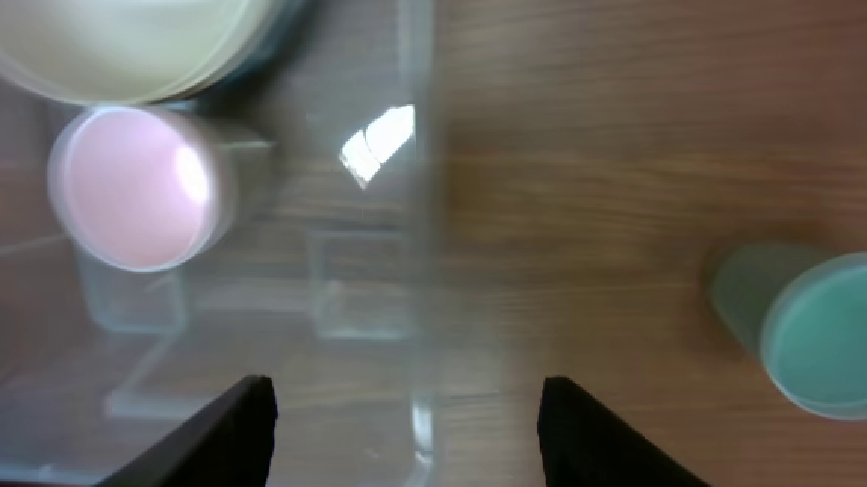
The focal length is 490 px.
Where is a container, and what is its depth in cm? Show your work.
Location: (158, 171)
Opposite edges: (140, 271), (171, 111)
Span in the image = sqrt((171 - 140)^2 + (271 - 111)^2) = 163 px
Physical span: about 7.5 cm
Distance from the camera = focal length * physical span / span in the image = 490 * 7.5 / 163 = 22.5 cm
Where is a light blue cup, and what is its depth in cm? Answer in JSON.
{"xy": [798, 295], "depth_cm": 22.5}
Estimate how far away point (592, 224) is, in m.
0.31
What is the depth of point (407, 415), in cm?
35.7
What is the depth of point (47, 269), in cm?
36.5
